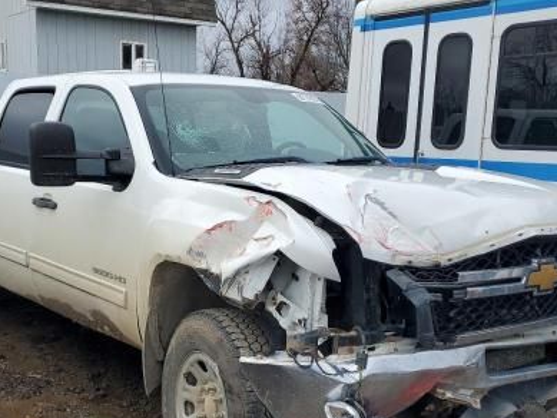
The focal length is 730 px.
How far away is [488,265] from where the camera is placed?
122 inches

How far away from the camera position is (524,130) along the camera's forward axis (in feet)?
21.9

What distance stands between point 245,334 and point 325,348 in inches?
14.8

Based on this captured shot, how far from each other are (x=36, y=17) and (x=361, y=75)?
11.9 metres

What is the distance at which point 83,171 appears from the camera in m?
4.11

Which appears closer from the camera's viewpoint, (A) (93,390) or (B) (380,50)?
(A) (93,390)

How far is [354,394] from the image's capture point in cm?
275

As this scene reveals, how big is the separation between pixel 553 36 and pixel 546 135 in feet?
2.72

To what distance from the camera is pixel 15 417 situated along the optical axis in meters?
4.21

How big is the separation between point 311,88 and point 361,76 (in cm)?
2818

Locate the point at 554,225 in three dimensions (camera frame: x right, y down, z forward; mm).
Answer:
(1195, 75, 3280)

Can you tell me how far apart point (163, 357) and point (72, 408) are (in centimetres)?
103

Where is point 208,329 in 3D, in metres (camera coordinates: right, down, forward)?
(-0.31, 0.54, 3.21)

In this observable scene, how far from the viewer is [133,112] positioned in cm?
414

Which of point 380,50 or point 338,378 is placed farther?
point 380,50

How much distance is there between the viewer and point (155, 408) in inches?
175

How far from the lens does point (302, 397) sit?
9.22ft

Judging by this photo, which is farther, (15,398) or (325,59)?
(325,59)

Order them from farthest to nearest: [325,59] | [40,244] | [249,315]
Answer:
[325,59] > [40,244] > [249,315]

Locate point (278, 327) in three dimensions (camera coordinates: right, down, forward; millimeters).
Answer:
(0, 515, 3185)

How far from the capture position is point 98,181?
13.1ft

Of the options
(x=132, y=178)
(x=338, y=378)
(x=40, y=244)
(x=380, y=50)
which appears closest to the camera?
(x=338, y=378)

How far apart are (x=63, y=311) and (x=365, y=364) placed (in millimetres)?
2522
